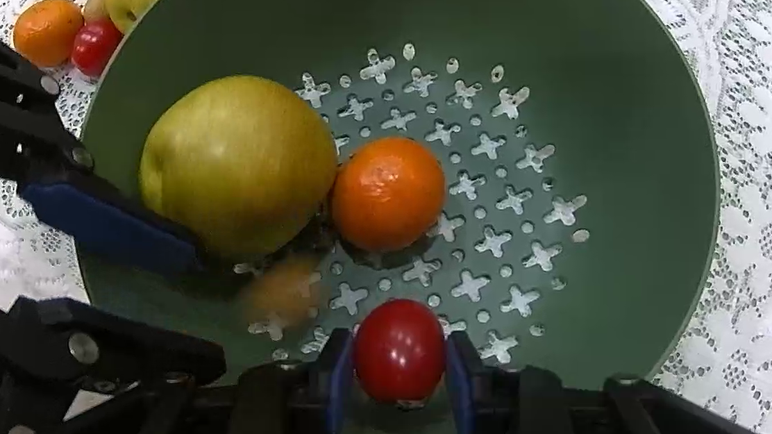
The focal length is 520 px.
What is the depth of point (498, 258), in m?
0.212
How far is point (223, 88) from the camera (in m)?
0.155
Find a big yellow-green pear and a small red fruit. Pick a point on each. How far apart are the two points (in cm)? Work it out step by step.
Big yellow-green pear: pixel (237, 162), depth ≈ 14.8 cm
Small red fruit: pixel (399, 340), depth ≈ 14.0 cm
Difference across the image ≈ 6.9 cm
Depth difference = 14.8 - 14.0 = 0.8 cm
Distance = sqrt(difference across the image^2 + depth difference^2) = sqrt(6.9^2 + 0.8^2) = 6.9 cm
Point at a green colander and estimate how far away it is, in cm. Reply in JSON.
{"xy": [457, 26], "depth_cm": 21.8}
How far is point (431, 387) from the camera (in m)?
0.140
